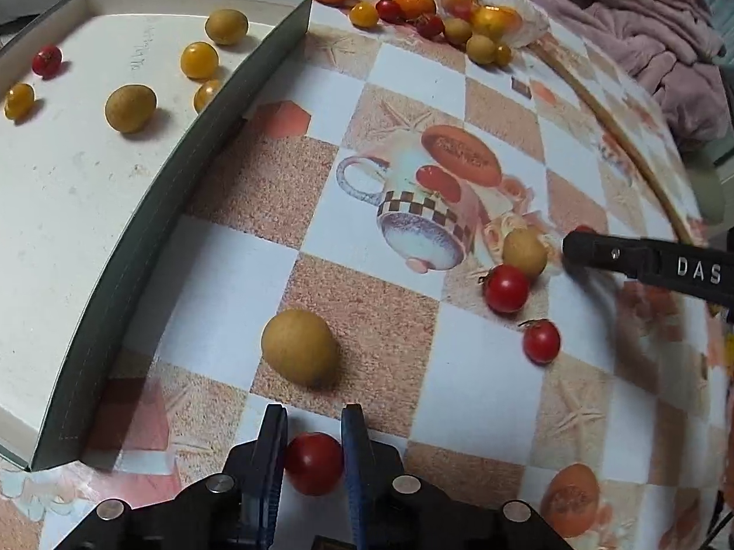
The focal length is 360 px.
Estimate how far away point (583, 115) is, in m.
0.227
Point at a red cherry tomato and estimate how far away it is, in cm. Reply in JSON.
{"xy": [312, 454], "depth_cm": 10.9}
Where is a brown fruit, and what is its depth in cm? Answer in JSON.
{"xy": [299, 346], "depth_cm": 11.6}
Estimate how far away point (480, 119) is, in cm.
19.1
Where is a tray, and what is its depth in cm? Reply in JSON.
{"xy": [11, 341], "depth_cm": 11.7}
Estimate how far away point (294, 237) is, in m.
0.150
